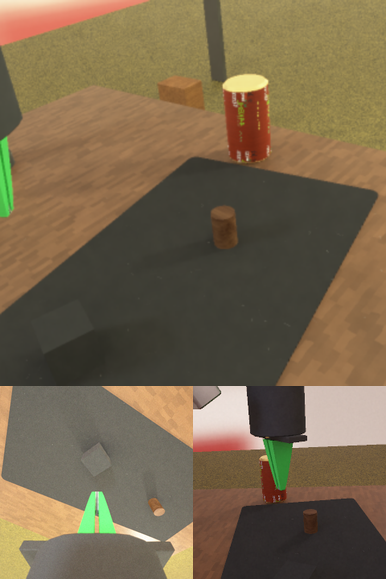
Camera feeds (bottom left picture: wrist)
What is the Euclidean distance from the gripper fingertips to the cube (centimeters)? 12
Could you tell me how far to the left or right the cylinder is from the fingers (centimeters)? right 16
Would moving the gripper 20 centimetres in its pointing direction leave it still before the cylinder? (yes/no) No.
